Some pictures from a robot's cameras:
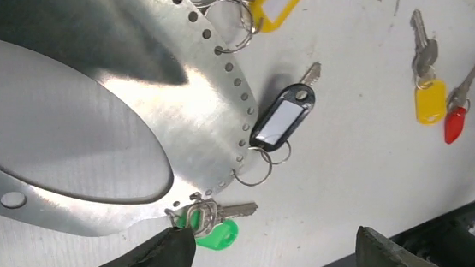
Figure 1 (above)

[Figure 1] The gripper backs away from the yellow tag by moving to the left.
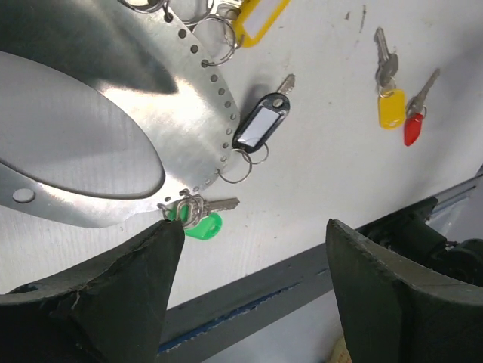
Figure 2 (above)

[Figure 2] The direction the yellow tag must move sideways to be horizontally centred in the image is left.
